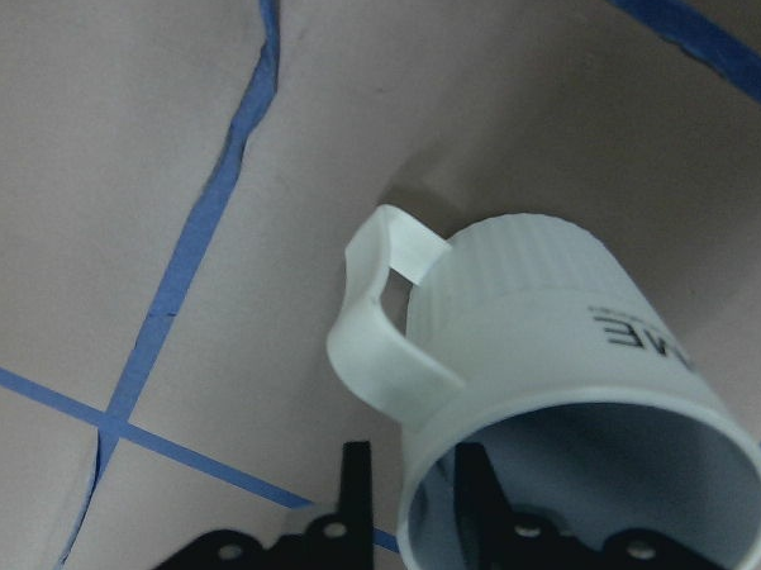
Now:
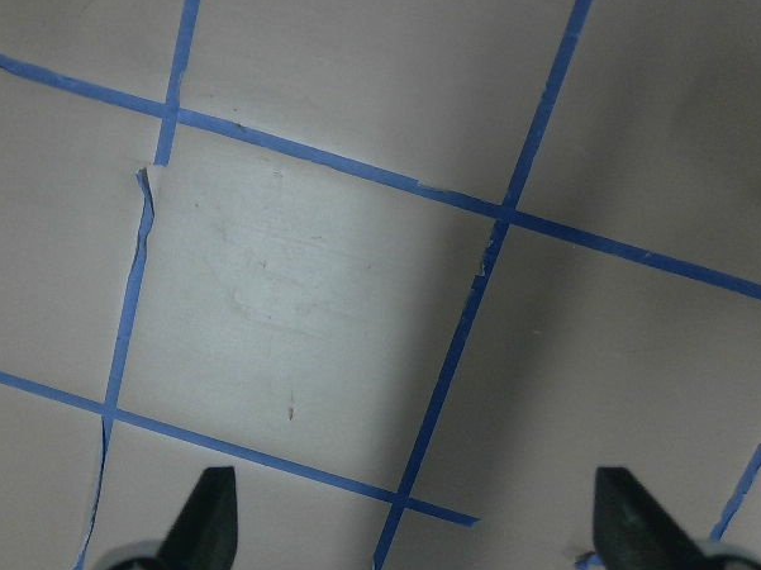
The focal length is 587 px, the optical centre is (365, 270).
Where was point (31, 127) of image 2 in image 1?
out of view
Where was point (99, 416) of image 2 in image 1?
[96, 428]
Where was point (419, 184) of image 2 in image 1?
out of view
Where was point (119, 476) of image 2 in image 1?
[117, 516]
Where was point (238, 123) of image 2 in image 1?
out of view
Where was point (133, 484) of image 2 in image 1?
[139, 529]
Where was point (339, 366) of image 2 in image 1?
hidden
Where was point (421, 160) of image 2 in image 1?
out of view
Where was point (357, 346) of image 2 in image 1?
hidden
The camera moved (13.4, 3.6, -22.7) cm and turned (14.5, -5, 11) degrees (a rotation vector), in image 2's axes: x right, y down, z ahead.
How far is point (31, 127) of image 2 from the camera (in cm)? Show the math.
Match in image 1: out of view, so can't triangulate
Depth by eye ≈ 41.1 cm
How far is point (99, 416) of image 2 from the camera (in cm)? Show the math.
Match in image 1: (96, 428)
Lens distortion: small
Without the rotation = (96, 428) rotated by (-14.5, 5, -11) degrees = (180, 643)
Parallax in y = 643 − 416 = 227 px
Pixels from centre = 643 − 270 = 373 px
Depth = (focal length × move down − pixels from centre × move ahead) / parallax = (587 × 3.6 − 373 × (-22.7)) / 227 = (2113.2 − (-8467.1)) / 227 = 10580.3 / 227 = 46.6 cm
